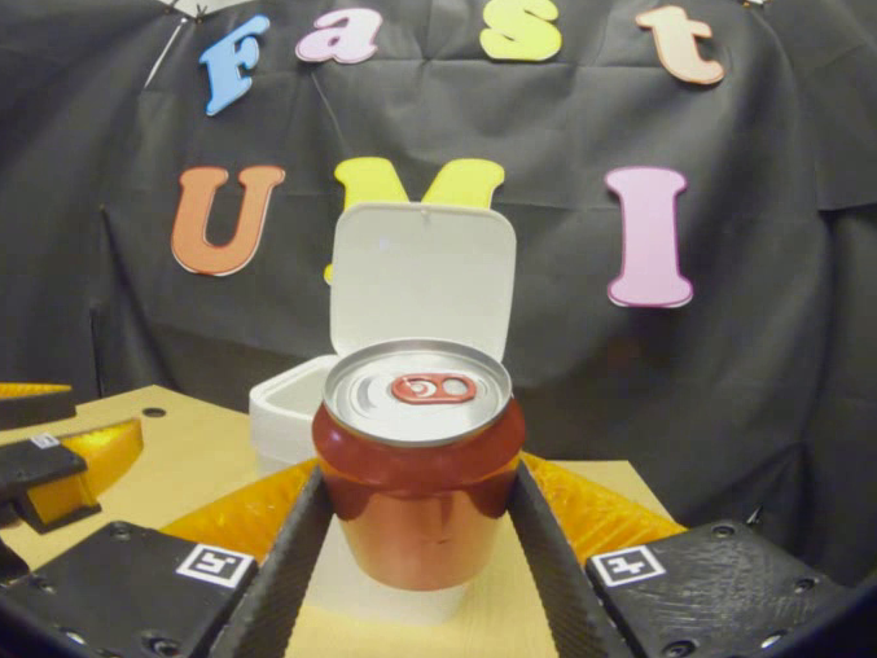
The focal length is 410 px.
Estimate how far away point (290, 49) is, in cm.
92.3
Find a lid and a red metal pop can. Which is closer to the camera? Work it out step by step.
Lid: at (424, 253), depth ~ 42.6 cm
Red metal pop can: at (417, 424), depth ~ 10.2 cm
Compare the depths: 10.2 < 42.6
Closer to the camera: red metal pop can
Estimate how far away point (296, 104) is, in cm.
89.7
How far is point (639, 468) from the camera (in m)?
0.69
